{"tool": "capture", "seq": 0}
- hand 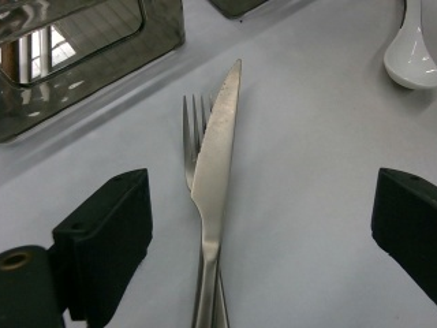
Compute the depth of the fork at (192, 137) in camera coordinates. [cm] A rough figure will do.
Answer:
20
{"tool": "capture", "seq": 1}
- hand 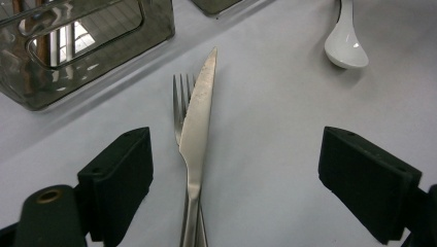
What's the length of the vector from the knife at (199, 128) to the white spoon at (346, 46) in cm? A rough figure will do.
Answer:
17
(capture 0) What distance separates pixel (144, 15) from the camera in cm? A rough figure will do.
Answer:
19
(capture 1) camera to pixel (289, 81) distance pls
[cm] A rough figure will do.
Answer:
22
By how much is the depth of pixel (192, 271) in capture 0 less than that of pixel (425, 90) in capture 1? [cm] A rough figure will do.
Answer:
6
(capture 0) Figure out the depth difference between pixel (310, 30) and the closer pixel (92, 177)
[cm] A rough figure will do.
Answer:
5
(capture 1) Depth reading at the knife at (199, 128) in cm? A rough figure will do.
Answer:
17
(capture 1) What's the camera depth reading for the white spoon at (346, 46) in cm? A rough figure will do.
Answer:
23
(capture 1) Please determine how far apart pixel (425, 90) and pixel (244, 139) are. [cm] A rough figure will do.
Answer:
20
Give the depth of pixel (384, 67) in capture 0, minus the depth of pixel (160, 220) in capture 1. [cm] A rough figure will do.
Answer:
7
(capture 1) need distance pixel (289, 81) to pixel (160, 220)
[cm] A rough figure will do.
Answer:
17
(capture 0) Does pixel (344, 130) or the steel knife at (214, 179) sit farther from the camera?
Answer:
pixel (344, 130)
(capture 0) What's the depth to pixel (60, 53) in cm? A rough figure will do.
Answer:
22
